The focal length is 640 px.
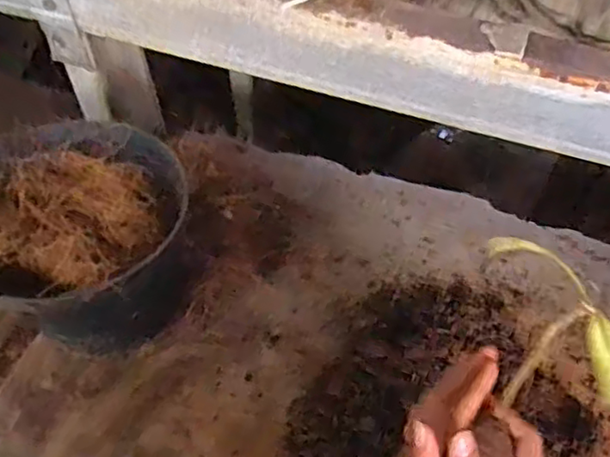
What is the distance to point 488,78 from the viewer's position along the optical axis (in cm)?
45.7

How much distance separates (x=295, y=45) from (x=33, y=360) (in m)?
0.339

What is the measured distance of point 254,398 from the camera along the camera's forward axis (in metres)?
0.539

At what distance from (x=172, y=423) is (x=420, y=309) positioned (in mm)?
231

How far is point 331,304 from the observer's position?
0.591m

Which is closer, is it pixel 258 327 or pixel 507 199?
pixel 258 327

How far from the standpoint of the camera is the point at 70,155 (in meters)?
0.553

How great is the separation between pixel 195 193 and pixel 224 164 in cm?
6.1

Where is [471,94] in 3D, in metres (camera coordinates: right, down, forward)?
(0.124, -0.099, 0.470)

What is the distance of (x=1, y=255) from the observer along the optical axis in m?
0.482

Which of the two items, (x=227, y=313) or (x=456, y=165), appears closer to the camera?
(x=227, y=313)

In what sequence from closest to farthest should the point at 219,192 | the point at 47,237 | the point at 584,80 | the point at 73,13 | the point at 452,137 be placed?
the point at 584,80, the point at 47,237, the point at 73,13, the point at 219,192, the point at 452,137

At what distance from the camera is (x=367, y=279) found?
1.992 ft

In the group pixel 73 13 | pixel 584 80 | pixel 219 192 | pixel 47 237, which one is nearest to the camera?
pixel 584 80

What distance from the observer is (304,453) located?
505 millimetres

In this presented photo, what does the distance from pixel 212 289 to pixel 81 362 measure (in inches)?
4.82

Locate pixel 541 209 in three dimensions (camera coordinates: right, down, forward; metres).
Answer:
(0.383, -0.032, 1.004)

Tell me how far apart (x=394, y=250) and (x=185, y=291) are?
20.4cm

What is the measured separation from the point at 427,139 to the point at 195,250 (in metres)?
0.526

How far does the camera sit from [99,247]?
0.484m

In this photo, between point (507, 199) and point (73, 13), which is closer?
point (73, 13)

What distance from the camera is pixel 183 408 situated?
1.756 ft

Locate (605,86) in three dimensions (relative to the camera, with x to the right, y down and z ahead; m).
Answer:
(0.207, -0.099, 0.428)
